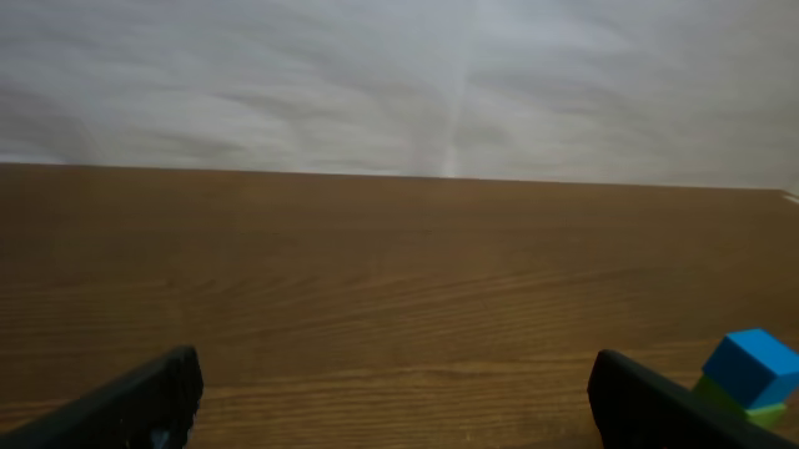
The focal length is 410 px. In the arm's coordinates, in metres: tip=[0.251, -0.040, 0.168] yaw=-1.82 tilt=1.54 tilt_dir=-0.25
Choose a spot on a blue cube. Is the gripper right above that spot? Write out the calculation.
Blue cube: at (753, 363)
Going straight down, the gripper lands: below the image
Offset right in the image: about 0.198 m
Offset up in the image: about 0.090 m
Image right, in the arm's axes = (cos(yaw), sin(yaw)) = (cos(-1.82), sin(-1.82)) = (-0.247, -0.969)
Image up, in the arm's axes = (-sin(yaw), cos(yaw)) = (0.969, -0.247)
Move = offset right * image right + offset up * image up = 0.198 * (-0.247, -0.969) + 0.090 * (0.969, -0.247) = (0.038, -0.214) m
Target = tip + move = (0.251, -0.040) + (0.038, -0.214) = (0.289, -0.254) m
Length of the move = sqrt(0.038^2 + (-0.214)^2) = 0.217 m
Lined up (within 0.02 m)? 0.217 >= 0.02, so no
